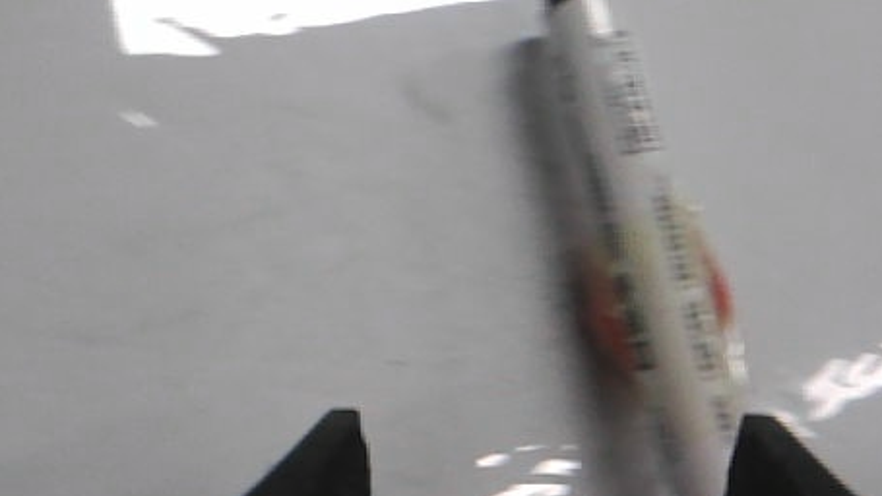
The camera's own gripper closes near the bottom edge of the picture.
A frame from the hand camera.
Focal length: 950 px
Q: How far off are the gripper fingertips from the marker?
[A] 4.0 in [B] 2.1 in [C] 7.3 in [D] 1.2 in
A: [B]
